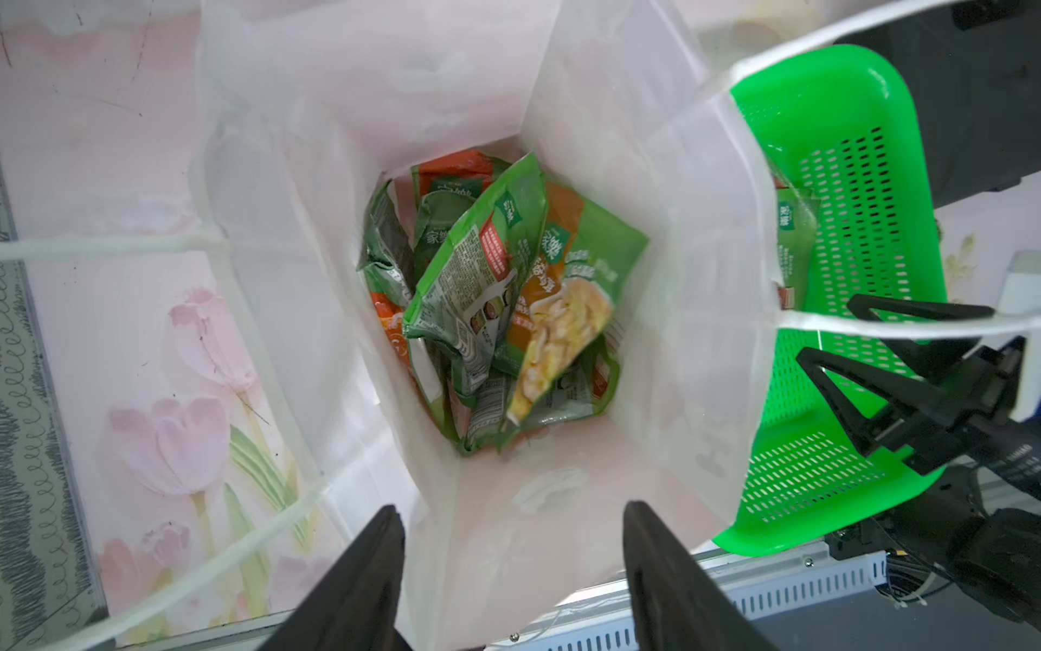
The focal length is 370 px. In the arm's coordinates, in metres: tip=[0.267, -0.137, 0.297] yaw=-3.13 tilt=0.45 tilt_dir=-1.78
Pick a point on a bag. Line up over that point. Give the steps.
Bag: at (331, 102)
Spot straight below the gripper: (489, 380)
Error right in the image: about -0.075 m
Error up in the image: about 0.143 m
Image right, in the arm's axes = (cos(yaw), sin(yaw)) = (cos(-3.13), sin(-3.13)) = (-1.000, -0.012)
Image up, in the arm's axes = (-sin(yaw), cos(yaw)) = (0.012, -1.000)
Move = error right * image right + error up * image up = -0.075 * (-1.000, -0.012) + 0.143 * (0.012, -1.000) = (0.077, -0.142) m
Target = tip + move = (0.267, -0.137) + (0.077, -0.142) = (0.344, -0.279) m
Distance to move = sqrt(0.077^2 + (-0.142)^2) = 0.162 m
Lined up before the move (within 0.02 m)? 0.162 >= 0.02, so no
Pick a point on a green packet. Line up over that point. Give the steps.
Green packet: at (461, 308)
Spot straight below the gripper: (489, 380)
Error right in the image: about -0.019 m
Error up in the image: about 0.052 m
Image right, in the arm's axes = (cos(yaw), sin(yaw)) = (cos(-3.13), sin(-3.13)) = (-1.000, -0.012)
Image up, in the arm's axes = (-sin(yaw), cos(yaw)) = (0.012, -1.000)
Move = error right * image right + error up * image up = -0.019 * (-1.000, -0.012) + 0.052 * (0.012, -1.000) = (0.020, -0.052) m
Target = tip + move = (0.267, -0.137) + (0.020, -0.052) = (0.287, -0.189) m
Distance to move = sqrt(0.020^2 + (-0.052)^2) = 0.056 m
Lined up before the move (within 0.02 m)? 0.056 >= 0.02, so no
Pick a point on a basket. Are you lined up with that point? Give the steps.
Basket: at (826, 107)
Spot straight below the gripper: (489, 380)
Error right in the image: about 0.314 m
Error up in the image: about 0.221 m
Image right, in the arm's axes = (cos(yaw), sin(yaw)) = (cos(-3.13), sin(-3.13)) = (-1.000, -0.012)
Image up, in the arm's axes = (-sin(yaw), cos(yaw)) = (0.012, -1.000)
Move = error right * image right + error up * image up = 0.314 * (-1.000, -0.012) + 0.221 * (0.012, -1.000) = (-0.311, -0.225) m
Target = tip + move = (0.267, -0.137) + (-0.311, -0.225) = (-0.044, -0.362) m
Distance to move = sqrt((-0.311)^2 + (-0.225)^2) = 0.384 m
Lined up (within 0.02 m)? 0.384 >= 0.02, so no
